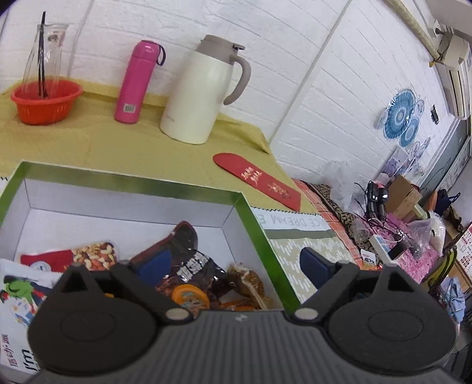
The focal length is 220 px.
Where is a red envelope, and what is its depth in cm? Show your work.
Location: (233, 163)
Edge pixels: (217, 153), (300, 204)
Apparent size = √((300 - 217)² + (204 - 153)²) = 97 px
Real size ≈ 22.8 cm
Distance = focal length × real size / apparent size = 220 × 22.8 / 97 = 51.7 cm
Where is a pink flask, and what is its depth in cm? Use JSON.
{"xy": [146, 52], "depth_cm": 36.6}
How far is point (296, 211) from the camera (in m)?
0.464
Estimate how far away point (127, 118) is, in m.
0.437
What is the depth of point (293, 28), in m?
0.489
